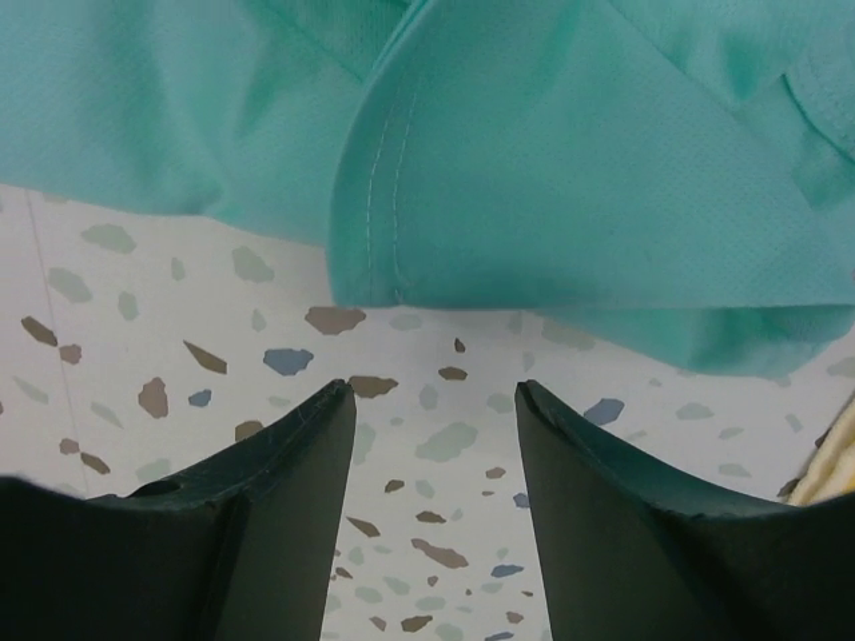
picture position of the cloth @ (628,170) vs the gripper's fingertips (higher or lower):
Higher.
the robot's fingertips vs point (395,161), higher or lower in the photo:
Lower.
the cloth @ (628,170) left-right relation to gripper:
Right.
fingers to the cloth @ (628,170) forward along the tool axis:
19 mm.
